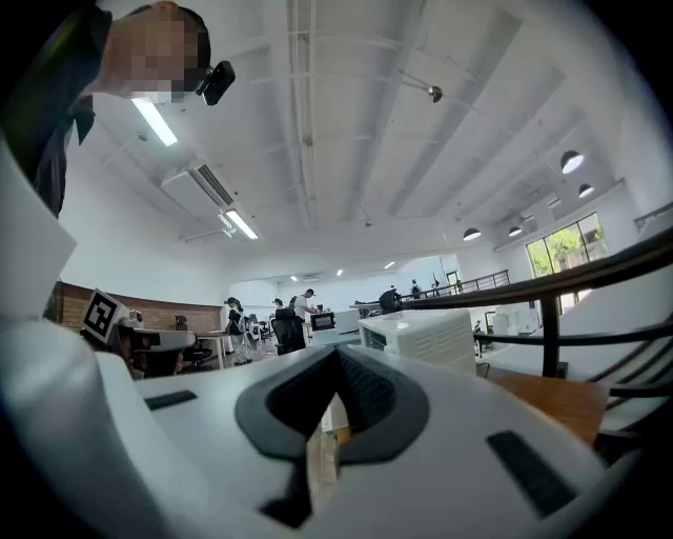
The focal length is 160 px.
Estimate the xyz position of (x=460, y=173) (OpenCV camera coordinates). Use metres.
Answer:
(3.055, -2.315, 2.993)

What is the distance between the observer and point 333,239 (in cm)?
460.8

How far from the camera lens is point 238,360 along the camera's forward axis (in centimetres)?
293.1

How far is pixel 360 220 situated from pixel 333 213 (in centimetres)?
98.7

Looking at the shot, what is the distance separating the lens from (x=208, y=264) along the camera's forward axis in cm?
359.3

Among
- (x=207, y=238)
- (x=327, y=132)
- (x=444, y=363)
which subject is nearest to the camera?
(x=444, y=363)

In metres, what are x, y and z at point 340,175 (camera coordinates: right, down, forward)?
(0.073, -1.856, 2.957)

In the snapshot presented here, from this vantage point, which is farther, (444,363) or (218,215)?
(218,215)

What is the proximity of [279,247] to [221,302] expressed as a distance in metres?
2.298

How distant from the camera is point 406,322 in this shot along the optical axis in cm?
40.8

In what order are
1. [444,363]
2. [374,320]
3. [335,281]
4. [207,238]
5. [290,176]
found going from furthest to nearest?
[335,281], [207,238], [290,176], [374,320], [444,363]

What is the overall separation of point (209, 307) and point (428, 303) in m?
4.649

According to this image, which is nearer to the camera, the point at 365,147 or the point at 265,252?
the point at 365,147

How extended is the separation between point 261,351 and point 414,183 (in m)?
5.862

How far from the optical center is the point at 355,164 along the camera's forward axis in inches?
108.68

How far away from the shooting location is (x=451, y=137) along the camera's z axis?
6.766 feet

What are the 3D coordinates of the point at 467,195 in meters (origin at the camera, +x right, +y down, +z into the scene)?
(3.820, -2.086, 3.619)

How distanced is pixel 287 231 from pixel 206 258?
2.386m

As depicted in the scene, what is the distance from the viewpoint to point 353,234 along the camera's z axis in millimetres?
4658

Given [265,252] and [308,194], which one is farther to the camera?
[265,252]

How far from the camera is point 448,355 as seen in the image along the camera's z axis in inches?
12.89

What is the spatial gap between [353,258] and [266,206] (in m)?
2.696

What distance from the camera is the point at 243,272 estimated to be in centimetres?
427.7
